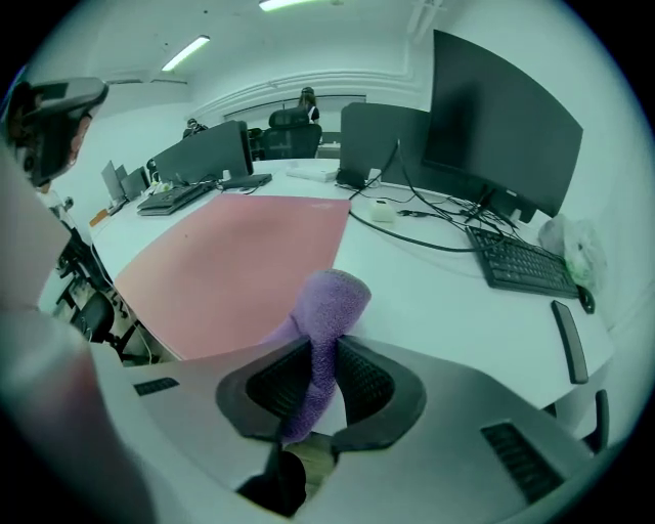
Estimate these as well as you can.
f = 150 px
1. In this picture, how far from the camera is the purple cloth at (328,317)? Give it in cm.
I'd say 10.2 cm.
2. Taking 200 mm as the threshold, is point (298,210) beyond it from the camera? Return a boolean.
True
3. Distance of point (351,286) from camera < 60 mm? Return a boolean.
False
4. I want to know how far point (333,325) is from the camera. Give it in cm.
It's about 10.0 cm away.
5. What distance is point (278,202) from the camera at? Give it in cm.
Close to 37.6 cm.
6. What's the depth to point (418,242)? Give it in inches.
Roughly 8.7 in from the viewpoint.
